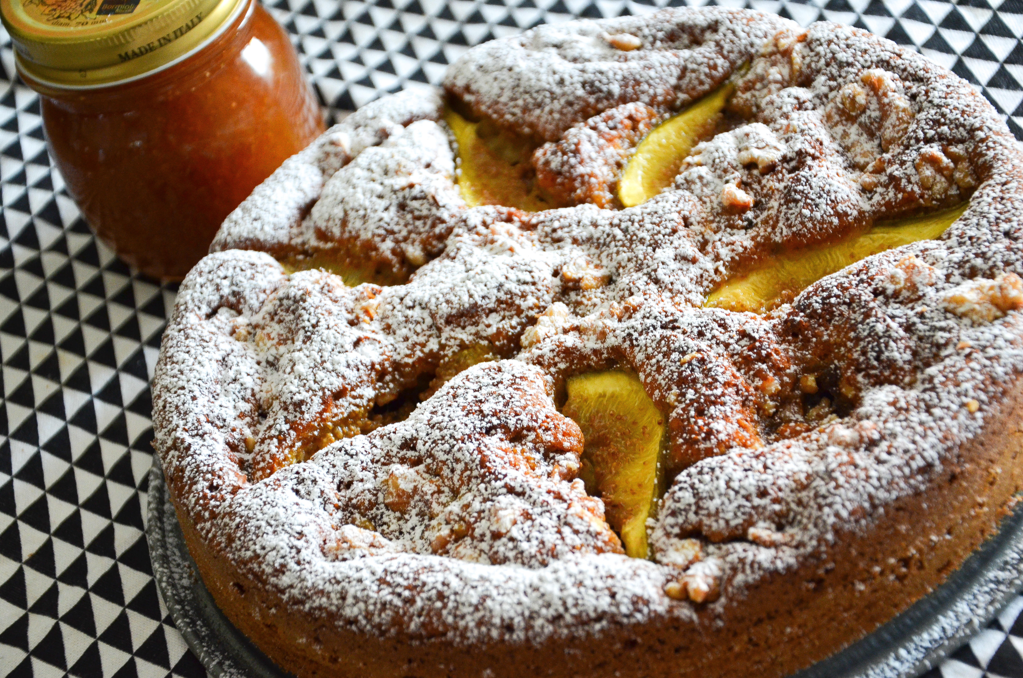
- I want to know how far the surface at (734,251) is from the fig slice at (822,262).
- 20 millimetres.
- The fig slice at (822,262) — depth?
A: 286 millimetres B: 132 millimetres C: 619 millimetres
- A
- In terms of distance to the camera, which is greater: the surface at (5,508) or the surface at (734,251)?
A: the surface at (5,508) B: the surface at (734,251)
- A
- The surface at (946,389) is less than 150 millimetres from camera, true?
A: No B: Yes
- A
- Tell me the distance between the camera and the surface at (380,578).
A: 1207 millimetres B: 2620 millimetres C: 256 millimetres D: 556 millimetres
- C
